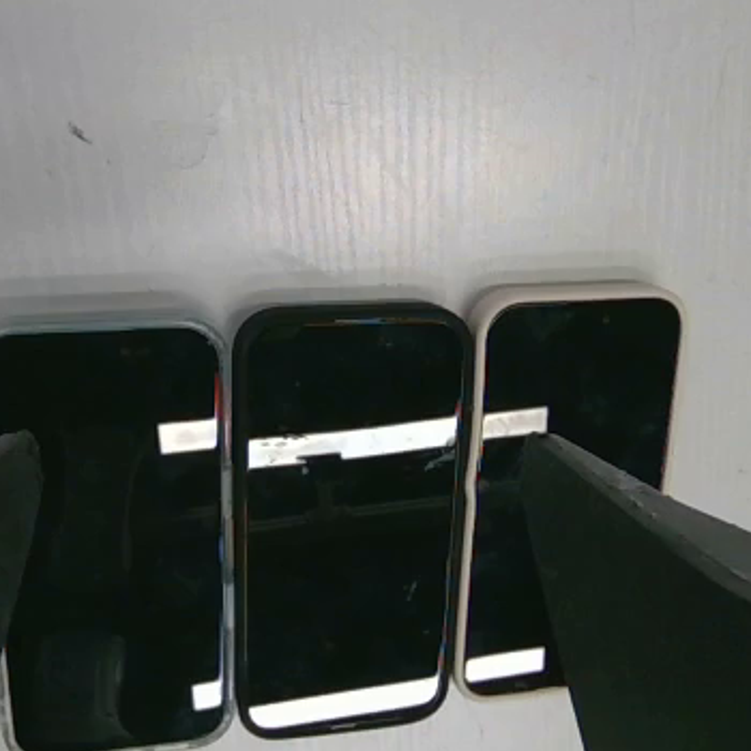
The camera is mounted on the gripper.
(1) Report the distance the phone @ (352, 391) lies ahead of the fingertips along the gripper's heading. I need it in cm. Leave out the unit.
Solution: 7.5
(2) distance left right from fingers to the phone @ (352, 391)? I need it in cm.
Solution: right 2.1
